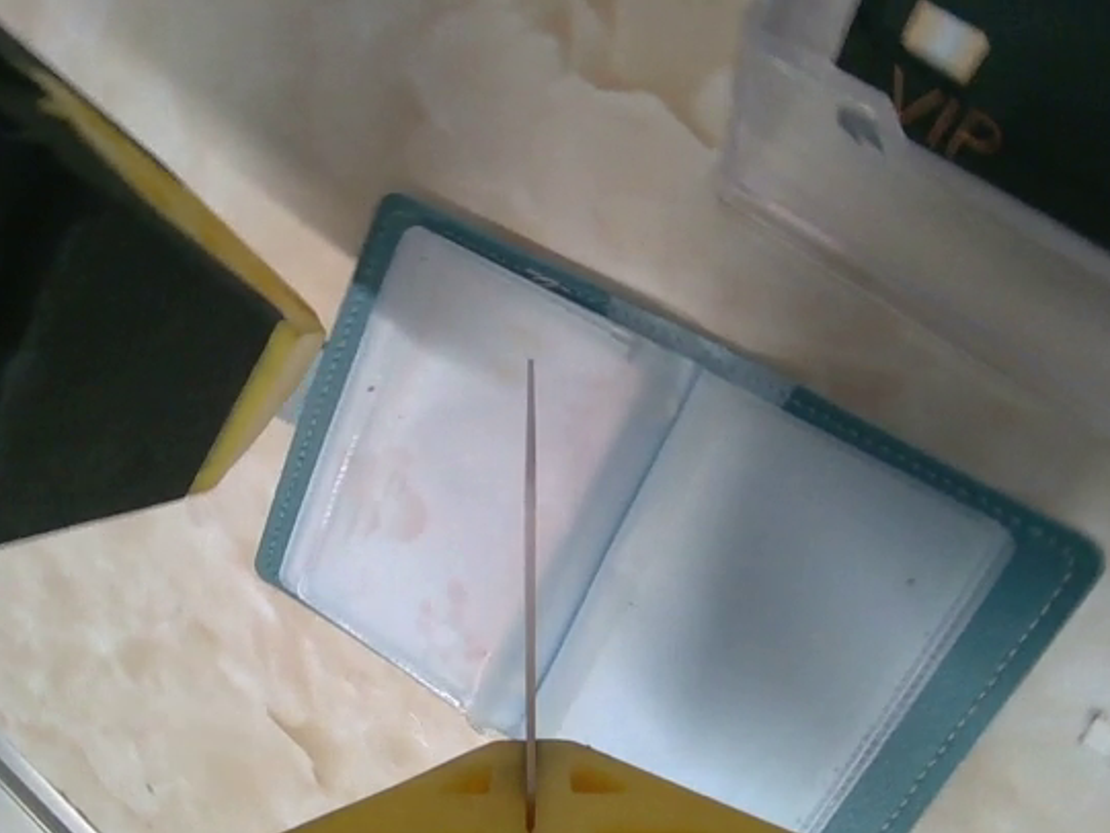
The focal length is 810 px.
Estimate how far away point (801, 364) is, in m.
0.159
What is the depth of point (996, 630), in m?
0.141
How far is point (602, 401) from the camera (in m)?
0.165
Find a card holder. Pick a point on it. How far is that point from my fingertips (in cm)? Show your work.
Where the fingertips would meet: pixel (535, 781), depth ≈ 9.3 cm
Card holder: pixel (790, 612), depth ≈ 15.3 cm
Forward = object depth - fingertip depth = 15.3 - 9.3 = 6.0 cm
Right of the fingertips ≈ 4.9 cm
Down from the fingertips ≈ -1.0 cm
Total distance = √(forward² + right² + down²) = √(6.0² + 4.9² + (-1.0)²) = 7.8 cm
